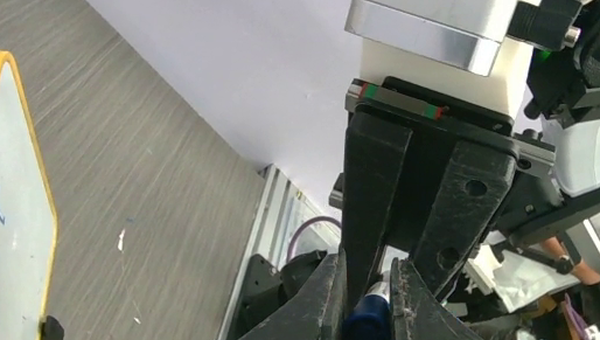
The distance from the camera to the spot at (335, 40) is 0.739 m.
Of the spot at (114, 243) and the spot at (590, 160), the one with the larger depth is the spot at (114, 243).
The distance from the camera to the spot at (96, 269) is 0.526 m.
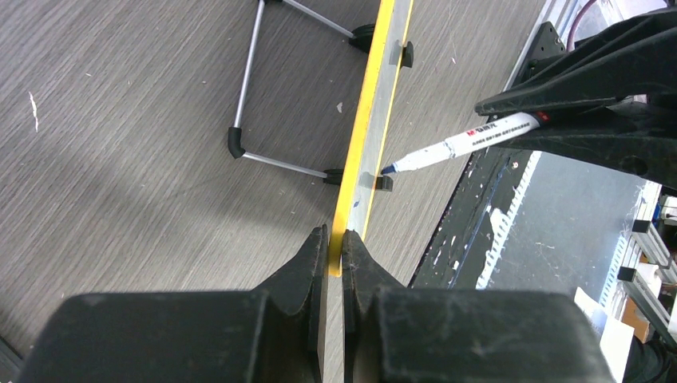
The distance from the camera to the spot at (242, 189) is 0.303 m.
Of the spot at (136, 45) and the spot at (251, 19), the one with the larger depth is the spot at (251, 19).
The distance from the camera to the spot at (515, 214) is 0.511 m.
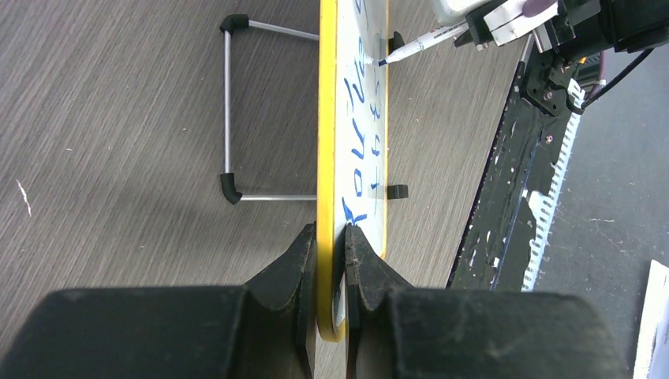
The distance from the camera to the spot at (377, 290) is 0.078 m.
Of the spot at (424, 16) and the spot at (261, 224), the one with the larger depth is the spot at (424, 16).
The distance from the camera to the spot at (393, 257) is 0.348 m.
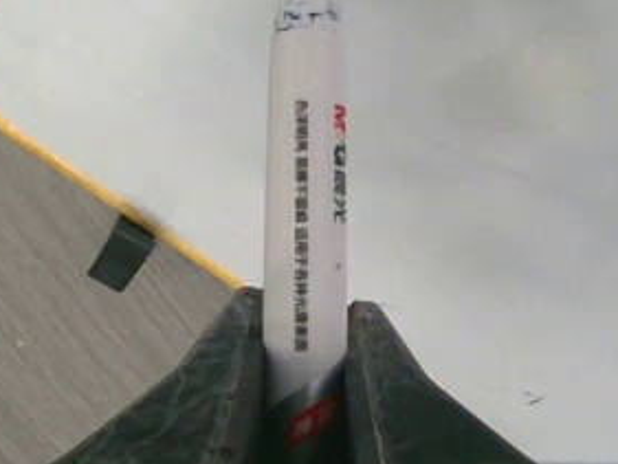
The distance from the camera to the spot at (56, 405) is 0.342 m.
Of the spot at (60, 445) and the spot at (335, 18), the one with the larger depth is the spot at (60, 445).
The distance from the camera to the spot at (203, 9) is 0.197 m.
